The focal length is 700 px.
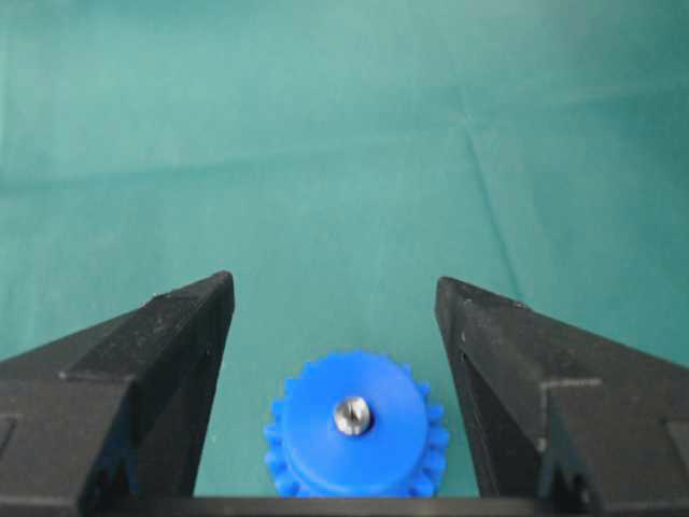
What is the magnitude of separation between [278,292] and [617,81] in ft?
0.702

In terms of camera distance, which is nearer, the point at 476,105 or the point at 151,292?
the point at 151,292

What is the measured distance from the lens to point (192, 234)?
1.075 feet

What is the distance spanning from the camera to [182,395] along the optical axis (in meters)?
0.129

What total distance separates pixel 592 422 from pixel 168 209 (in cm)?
27.7

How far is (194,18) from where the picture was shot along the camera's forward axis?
40.9cm

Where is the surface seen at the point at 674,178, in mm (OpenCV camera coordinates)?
(160, -43, 334)

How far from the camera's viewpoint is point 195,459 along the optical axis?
0.136 metres

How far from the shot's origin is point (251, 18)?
1.335 ft

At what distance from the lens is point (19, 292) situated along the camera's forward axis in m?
0.314

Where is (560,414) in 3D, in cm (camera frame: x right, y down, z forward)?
(2.9, 1.9, 9.4)

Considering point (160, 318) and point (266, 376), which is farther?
point (266, 376)

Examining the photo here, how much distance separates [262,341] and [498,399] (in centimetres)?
18.7

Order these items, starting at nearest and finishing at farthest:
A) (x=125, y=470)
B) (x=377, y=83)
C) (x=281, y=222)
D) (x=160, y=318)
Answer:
(x=125, y=470), (x=160, y=318), (x=281, y=222), (x=377, y=83)

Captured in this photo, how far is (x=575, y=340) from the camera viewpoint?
0.112m

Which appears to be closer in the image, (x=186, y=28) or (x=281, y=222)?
(x=281, y=222)

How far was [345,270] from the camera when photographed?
0.314 meters

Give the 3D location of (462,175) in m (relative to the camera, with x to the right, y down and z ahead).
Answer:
(0.059, -0.046, 0.340)

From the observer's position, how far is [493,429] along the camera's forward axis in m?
0.125

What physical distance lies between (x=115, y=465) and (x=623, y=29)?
39.0 cm

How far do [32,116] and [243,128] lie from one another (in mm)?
115

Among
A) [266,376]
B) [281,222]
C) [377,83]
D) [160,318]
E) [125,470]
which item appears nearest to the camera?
[125,470]

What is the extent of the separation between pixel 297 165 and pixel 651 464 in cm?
28.4
